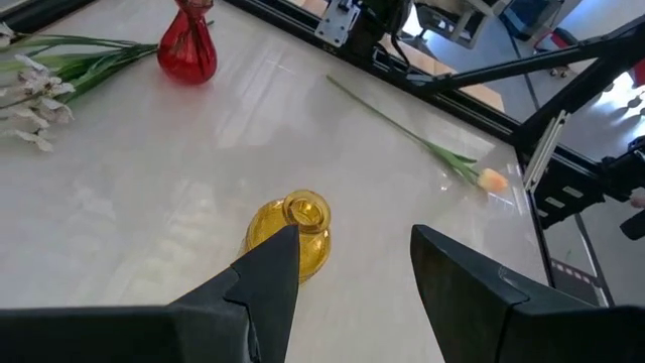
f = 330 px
Say which is nearer to the lens: the yellow vase at column 315, row 246 or the spot at pixel column 498, row 139. Format: JSON
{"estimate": "yellow vase at column 315, row 246"}
For this image, determine the depth of the spot at pixel column 628, row 333. Answer in mm. Format: JSON
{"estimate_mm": 37}
how far away is the spot at pixel column 143, row 94 from the camera in this shot
Answer in mm. Format: JSON
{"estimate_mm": 381}
Please give distance of the spot at pixel column 421, row 236 from the yellow vase at column 315, row 246. Answer in mm. Format: JSON
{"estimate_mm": 145}
